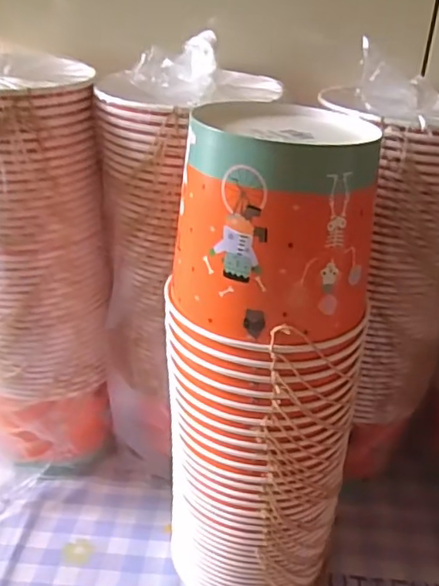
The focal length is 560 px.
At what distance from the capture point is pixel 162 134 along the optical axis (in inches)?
18.76

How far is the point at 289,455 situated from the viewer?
1.415 ft

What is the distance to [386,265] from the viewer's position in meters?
0.506

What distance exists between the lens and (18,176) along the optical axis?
0.492 metres

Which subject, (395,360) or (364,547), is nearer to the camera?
(395,360)

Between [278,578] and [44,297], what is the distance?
13.76 inches

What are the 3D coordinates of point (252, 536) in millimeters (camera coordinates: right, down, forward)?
(29, 215, 478)

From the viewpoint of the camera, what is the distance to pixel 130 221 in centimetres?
53.5

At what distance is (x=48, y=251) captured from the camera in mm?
542

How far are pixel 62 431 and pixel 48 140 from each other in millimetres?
321

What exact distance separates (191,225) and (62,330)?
0.826ft

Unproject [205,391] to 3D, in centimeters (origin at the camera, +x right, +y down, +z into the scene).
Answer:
(-1.0, 7.7, 43.5)

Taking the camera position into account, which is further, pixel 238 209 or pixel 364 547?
pixel 364 547

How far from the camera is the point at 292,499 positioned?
0.456 meters

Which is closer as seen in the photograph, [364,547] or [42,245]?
[42,245]

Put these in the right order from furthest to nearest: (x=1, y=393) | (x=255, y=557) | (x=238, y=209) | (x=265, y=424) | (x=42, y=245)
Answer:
(x=1, y=393)
(x=42, y=245)
(x=255, y=557)
(x=265, y=424)
(x=238, y=209)

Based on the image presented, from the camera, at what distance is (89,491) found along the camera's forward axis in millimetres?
672

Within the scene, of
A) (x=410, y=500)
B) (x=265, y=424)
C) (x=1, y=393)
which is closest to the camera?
(x=265, y=424)

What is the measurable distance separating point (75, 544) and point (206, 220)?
421 mm

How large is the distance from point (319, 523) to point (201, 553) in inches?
4.84

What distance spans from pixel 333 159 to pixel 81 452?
48.2cm

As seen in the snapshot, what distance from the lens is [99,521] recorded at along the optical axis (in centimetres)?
63.6

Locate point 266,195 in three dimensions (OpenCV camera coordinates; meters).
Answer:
(0.030, -0.059, 0.354)
